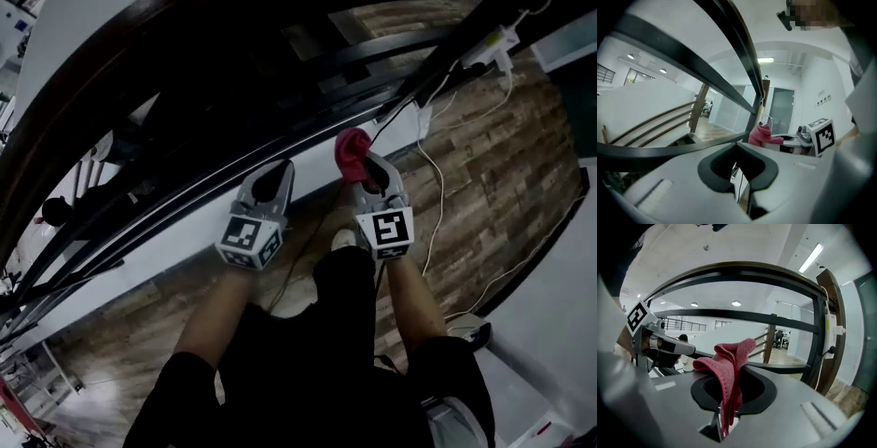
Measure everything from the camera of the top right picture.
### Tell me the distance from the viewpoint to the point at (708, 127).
About 228.1 cm.

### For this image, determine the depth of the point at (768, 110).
About 230.5 cm.

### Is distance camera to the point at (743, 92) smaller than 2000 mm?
No.

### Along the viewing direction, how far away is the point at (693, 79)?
About 230.1 cm.

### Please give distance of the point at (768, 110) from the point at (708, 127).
About 229.9 cm.

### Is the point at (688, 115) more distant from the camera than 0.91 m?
Yes.

